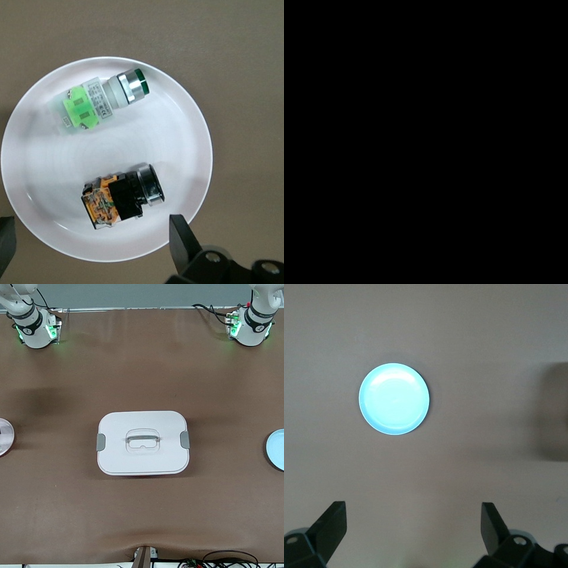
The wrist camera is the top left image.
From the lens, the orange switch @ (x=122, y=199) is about 0.220 meters away.
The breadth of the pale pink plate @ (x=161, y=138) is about 0.185 meters.
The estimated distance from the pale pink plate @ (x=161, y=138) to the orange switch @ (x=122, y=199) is 0.067 meters.
